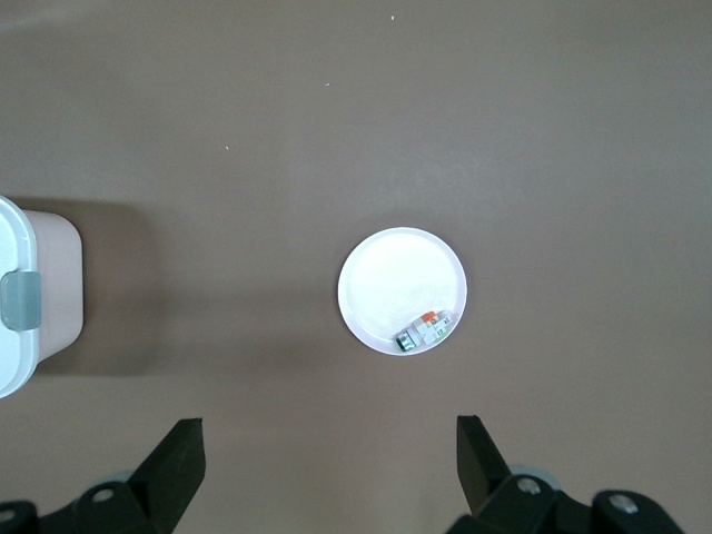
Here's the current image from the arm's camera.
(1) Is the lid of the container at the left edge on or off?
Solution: On and closed
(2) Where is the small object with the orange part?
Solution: It is on the round white dish, near its lower edge.
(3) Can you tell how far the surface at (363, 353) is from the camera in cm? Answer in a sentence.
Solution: I'd say 64.1 cm.
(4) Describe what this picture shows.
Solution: Seen from above, a plain grey-brown surface holds a round white dish with a small white, orange and green object in it, a pale lidded container at the left edge, and two black gripper fingers at the bottom.
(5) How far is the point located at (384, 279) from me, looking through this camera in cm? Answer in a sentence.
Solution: I'd estimate 62.7 cm.
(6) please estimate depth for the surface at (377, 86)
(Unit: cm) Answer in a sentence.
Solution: That's 60.5 cm.
